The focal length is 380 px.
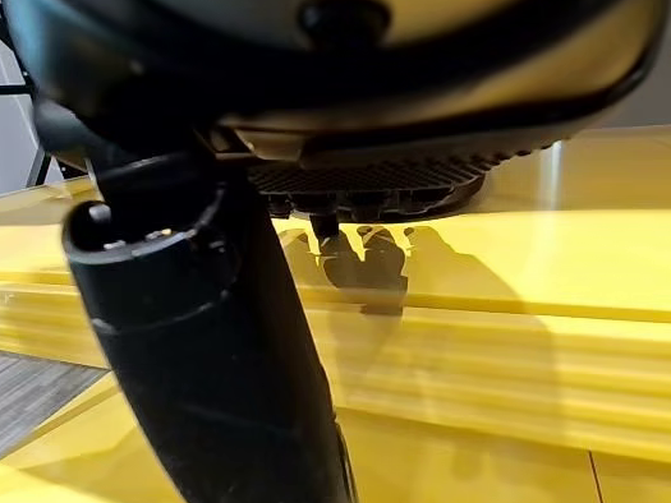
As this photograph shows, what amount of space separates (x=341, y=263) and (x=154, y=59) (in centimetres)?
11.1

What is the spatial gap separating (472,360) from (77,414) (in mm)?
830

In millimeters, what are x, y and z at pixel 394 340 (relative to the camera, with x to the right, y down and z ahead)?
(21, 32, 136)

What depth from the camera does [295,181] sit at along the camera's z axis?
7.7 cm

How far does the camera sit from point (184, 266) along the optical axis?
5.8cm

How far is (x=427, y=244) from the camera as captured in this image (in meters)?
0.165

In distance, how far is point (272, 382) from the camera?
0.222 feet

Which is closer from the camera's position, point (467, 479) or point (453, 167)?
point (453, 167)

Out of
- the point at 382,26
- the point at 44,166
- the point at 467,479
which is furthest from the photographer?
the point at 44,166

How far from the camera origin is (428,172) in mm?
77

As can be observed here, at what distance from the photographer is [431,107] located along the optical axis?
0.187 ft

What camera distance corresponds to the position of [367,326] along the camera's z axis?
0.137 meters

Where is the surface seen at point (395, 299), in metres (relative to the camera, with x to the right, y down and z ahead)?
(0.022, 0.017, 0.138)

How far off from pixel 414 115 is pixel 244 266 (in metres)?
0.035

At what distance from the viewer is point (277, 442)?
7.0 cm

